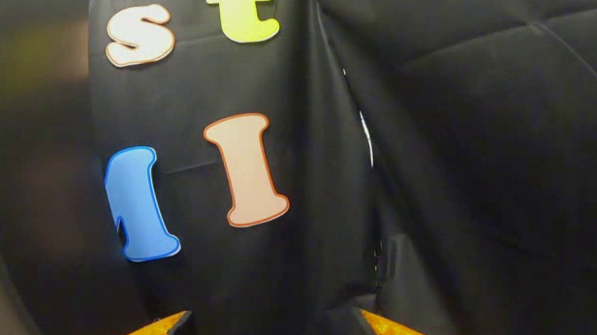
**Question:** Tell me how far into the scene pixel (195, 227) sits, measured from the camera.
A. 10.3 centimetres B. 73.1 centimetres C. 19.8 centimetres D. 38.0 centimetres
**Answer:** B

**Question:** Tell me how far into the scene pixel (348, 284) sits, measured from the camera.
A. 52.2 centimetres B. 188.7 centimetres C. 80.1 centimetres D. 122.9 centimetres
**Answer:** C

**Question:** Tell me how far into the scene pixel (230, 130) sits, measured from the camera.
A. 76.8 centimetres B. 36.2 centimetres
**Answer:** A

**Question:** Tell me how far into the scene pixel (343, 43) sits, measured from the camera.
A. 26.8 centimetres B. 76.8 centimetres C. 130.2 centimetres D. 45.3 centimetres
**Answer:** B

